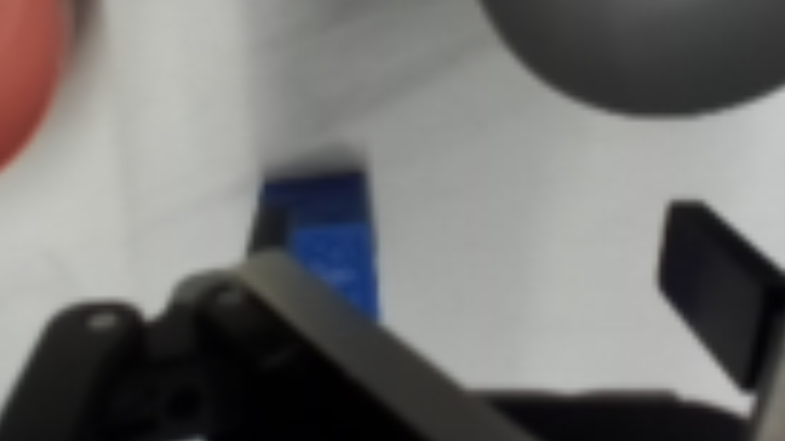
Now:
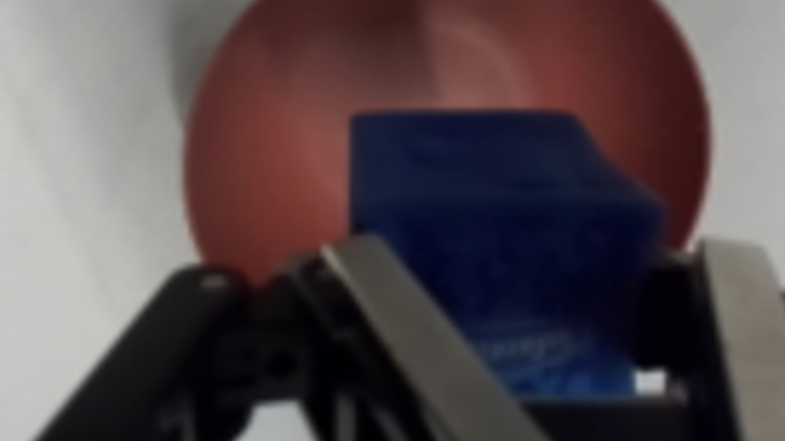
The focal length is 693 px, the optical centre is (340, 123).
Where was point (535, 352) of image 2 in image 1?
out of view
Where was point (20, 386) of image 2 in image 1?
out of view
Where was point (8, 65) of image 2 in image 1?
out of view
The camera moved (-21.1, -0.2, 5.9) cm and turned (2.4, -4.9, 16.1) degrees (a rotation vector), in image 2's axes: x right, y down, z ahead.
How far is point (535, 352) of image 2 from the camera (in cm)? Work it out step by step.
Match in image 1: out of view, so can't triangulate
Estimated depth ≈ 12.5 cm
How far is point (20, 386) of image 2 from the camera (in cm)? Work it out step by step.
Match in image 1: out of view, so can't triangulate
Estimated depth ≈ 32.9 cm
